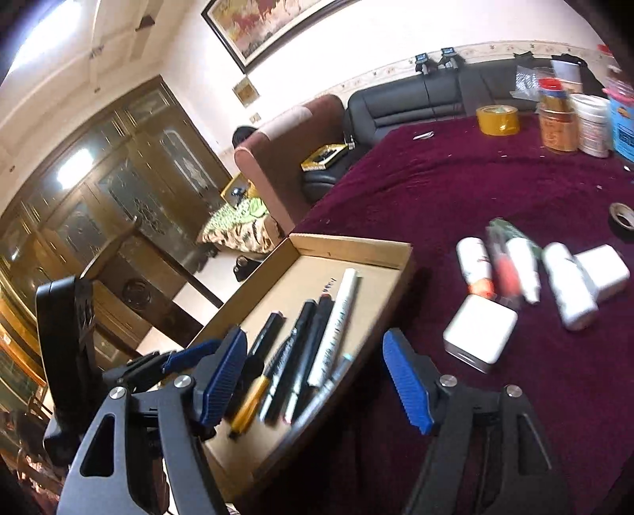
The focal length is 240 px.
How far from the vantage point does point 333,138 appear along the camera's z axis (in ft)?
5.267

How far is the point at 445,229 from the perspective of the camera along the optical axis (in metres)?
0.276

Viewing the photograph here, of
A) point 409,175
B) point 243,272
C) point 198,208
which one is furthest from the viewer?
point 198,208

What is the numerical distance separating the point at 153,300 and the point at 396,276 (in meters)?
0.762

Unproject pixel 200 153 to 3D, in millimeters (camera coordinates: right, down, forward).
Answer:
(-1580, -1553, 2807)

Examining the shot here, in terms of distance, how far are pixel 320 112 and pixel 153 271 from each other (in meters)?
2.540

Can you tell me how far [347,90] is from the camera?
60.53 inches

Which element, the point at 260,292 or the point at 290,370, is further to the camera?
the point at 260,292

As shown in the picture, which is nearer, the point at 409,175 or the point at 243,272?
the point at 409,175

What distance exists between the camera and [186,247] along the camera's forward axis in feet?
9.470

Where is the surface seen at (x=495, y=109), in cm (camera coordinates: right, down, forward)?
(41.4, -36.3, 35.7)

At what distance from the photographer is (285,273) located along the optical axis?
0.375 meters

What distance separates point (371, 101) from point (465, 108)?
63.0 centimetres

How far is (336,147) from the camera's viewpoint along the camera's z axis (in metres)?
1.485

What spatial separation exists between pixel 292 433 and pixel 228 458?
0.102m

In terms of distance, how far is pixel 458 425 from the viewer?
51 mm

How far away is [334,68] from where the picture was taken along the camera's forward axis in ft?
4.654
